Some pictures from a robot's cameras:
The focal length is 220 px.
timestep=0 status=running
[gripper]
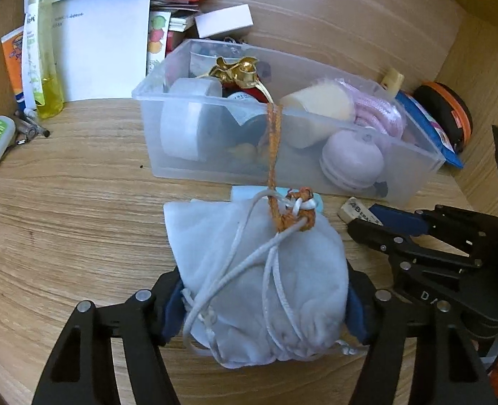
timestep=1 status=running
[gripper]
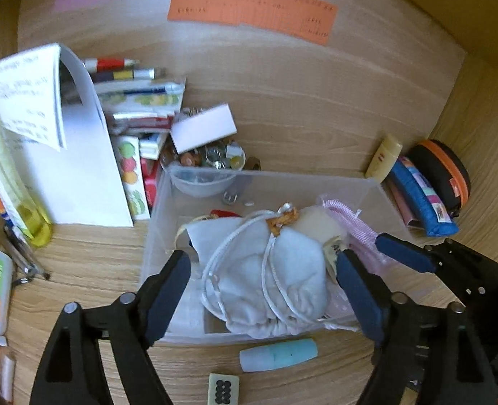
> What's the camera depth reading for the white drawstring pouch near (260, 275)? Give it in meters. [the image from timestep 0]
about 0.084 m
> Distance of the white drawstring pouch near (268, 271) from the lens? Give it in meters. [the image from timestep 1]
about 0.117 m
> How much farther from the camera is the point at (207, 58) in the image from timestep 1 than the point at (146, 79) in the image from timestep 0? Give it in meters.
0.113 m
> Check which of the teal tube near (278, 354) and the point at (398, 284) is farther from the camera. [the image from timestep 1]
the point at (398, 284)
